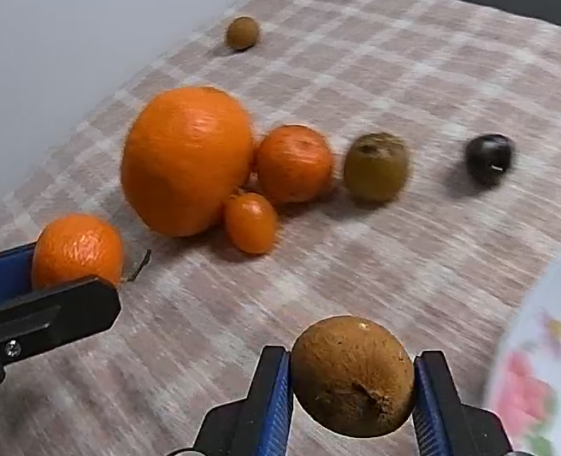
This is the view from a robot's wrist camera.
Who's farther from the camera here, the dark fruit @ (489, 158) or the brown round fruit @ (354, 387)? The dark fruit
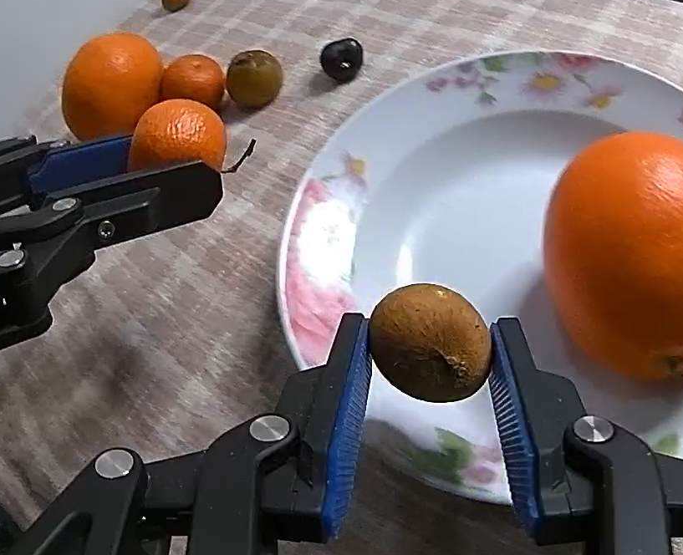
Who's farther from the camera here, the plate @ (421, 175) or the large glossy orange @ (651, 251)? The plate
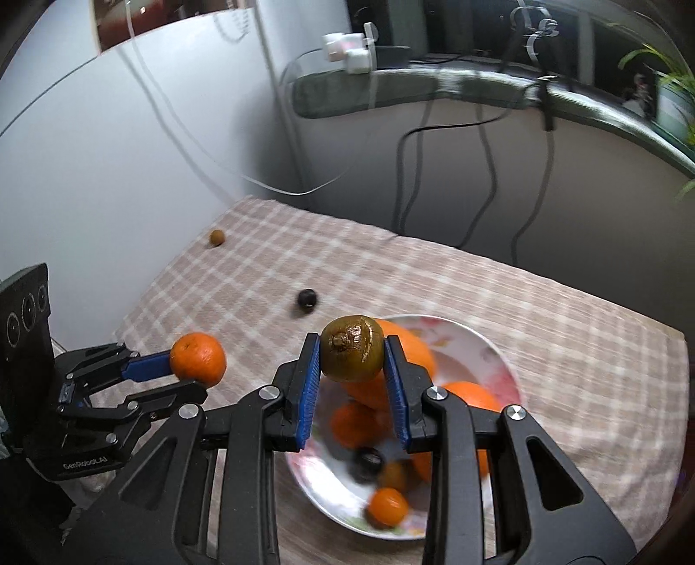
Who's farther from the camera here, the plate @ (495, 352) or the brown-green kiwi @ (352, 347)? The plate
